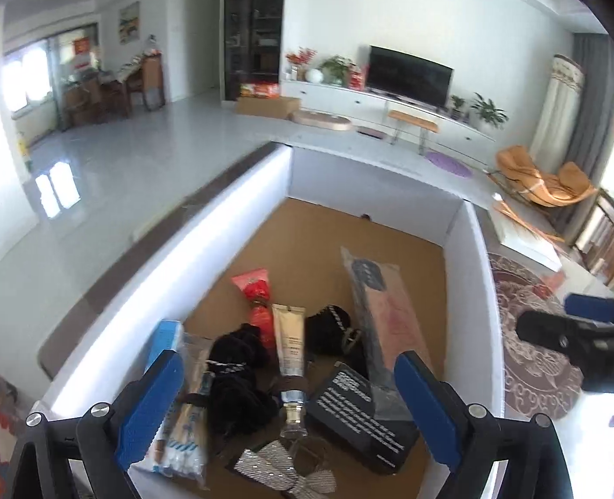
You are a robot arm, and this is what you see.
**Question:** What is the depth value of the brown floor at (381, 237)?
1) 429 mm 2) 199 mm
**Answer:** 1) 429 mm

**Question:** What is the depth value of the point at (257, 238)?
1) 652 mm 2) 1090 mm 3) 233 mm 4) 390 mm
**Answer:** 4) 390 mm

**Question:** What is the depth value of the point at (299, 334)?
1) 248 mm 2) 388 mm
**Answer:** 1) 248 mm

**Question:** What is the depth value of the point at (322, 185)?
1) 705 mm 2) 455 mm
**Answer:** 2) 455 mm

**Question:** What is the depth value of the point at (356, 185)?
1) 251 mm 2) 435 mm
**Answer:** 2) 435 mm

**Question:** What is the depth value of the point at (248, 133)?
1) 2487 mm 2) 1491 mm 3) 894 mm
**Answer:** 1) 2487 mm

